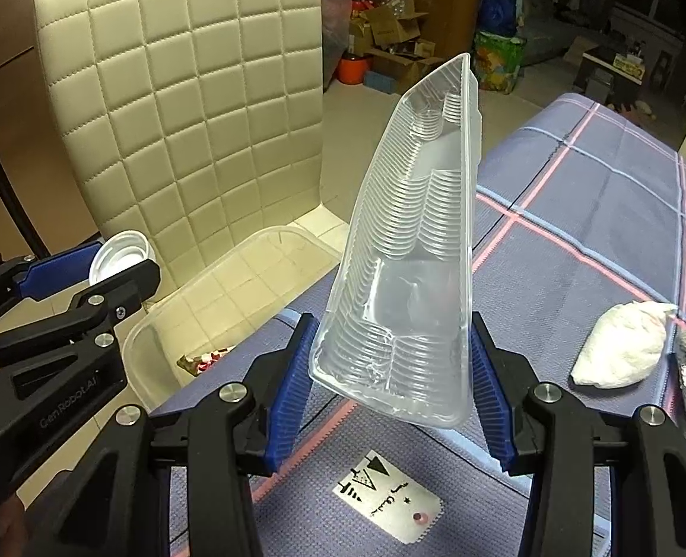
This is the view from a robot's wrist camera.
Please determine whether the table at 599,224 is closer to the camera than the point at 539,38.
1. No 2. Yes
2
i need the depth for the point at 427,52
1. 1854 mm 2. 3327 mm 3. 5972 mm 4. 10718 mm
1
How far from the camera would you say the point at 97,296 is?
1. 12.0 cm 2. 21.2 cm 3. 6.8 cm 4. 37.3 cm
1
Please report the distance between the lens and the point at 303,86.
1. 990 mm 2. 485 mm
2
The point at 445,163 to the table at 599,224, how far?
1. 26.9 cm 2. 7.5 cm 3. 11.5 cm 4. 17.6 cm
4
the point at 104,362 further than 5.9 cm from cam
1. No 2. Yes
2
